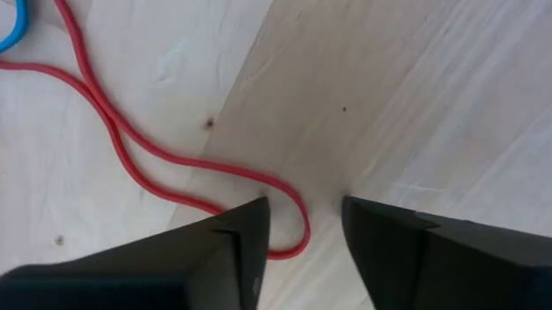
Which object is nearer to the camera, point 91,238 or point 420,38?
point 420,38

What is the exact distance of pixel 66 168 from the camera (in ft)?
0.33

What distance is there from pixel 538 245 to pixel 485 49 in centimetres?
6.3

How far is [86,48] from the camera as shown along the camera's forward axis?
0.282 ft

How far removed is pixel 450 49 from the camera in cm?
8.5

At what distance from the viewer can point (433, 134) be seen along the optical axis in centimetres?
9.5

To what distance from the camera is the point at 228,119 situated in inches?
3.70

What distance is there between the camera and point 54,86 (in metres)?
0.09

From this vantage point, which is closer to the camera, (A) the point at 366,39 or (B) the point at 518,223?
(A) the point at 366,39

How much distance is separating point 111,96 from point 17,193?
5.7cm

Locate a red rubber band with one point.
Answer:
(118, 120)

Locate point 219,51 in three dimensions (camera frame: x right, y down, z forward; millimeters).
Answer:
(-17, -31, 86)

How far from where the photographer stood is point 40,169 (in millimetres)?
102

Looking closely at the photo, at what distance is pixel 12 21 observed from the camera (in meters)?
0.08

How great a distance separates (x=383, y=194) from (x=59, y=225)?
127 millimetres

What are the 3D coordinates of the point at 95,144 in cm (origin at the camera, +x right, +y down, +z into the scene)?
(-6.3, -0.4, 9.8)

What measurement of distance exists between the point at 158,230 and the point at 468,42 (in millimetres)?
126

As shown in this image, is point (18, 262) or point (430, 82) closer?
point (430, 82)
